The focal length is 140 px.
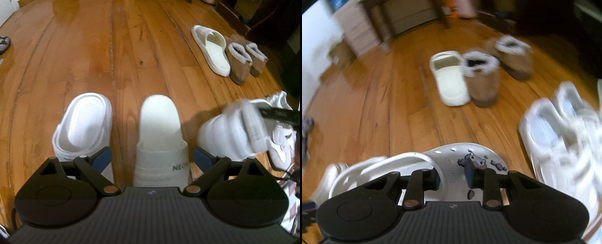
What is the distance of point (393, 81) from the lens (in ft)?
1.629

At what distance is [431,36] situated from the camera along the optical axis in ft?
2.241

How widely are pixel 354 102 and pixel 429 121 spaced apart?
1.501 ft

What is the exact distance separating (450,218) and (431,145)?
26.2cm

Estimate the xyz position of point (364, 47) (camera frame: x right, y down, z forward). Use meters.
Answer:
(-0.837, -0.780, 0.930)

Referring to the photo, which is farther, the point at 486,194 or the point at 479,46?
the point at 479,46

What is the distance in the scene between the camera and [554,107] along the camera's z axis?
20.1cm

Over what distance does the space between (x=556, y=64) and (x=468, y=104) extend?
0.358 meters

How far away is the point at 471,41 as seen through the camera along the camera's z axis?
52.7 cm

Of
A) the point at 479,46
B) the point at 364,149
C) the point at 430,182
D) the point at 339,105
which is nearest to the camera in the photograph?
the point at 430,182

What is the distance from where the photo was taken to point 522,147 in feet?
0.824

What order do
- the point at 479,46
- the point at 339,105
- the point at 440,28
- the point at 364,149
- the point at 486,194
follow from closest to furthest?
the point at 486,194, the point at 364,149, the point at 479,46, the point at 339,105, the point at 440,28

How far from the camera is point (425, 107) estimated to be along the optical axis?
0.371 meters

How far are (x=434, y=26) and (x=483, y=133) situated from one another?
947mm

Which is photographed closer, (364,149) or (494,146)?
(494,146)

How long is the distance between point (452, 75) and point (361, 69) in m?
0.791

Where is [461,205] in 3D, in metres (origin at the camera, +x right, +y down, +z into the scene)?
(0.003, 0.033, 0.056)

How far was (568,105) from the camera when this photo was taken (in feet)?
0.658

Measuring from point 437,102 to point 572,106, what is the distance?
327 mm

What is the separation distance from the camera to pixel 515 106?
302 mm

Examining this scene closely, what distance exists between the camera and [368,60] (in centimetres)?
79.6

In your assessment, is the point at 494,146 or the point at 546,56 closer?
the point at 494,146

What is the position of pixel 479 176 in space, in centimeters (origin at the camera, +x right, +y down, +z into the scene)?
(1.8, 3.2, 9.4)
